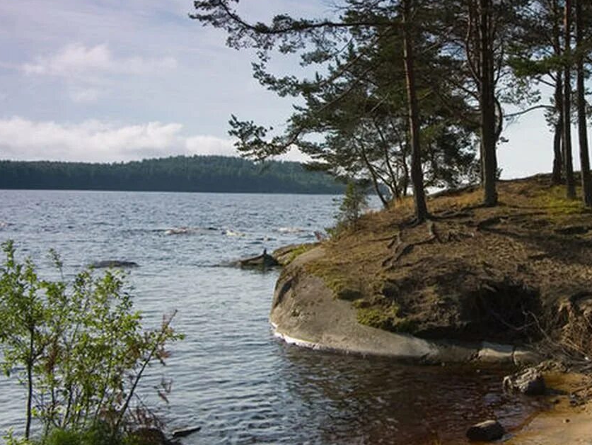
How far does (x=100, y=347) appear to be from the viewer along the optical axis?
34.3 feet

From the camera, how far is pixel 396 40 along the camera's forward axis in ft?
77.2

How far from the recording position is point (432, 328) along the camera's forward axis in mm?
16956

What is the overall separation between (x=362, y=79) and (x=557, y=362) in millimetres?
12297

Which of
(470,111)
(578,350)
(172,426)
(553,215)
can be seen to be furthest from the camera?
(470,111)

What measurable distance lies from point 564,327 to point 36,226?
209 ft

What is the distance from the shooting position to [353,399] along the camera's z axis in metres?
13.9

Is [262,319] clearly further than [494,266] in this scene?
Yes

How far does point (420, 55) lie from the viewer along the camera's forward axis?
25.5 meters

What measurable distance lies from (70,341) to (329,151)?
29292 millimetres

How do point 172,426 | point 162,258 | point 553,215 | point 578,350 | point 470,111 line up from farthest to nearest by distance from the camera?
point 162,258 → point 470,111 → point 553,215 → point 578,350 → point 172,426

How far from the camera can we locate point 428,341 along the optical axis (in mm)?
16763

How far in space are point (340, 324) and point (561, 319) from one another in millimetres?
5667

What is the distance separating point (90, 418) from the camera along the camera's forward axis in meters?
10.6

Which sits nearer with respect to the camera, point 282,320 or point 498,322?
point 498,322

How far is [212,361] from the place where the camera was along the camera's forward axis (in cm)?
1767

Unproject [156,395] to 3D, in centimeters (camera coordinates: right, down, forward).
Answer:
(-279, 354, 1512)

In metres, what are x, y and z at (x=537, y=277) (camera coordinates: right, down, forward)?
(6.51, 1.50, 17.84)

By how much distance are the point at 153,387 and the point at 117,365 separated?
198 inches

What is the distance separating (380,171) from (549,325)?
2408cm

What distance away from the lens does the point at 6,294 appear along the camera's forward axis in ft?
33.3

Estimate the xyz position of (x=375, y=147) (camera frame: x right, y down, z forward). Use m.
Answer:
(4.55, -4.26, 38.67)

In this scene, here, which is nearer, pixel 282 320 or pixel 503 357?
pixel 503 357
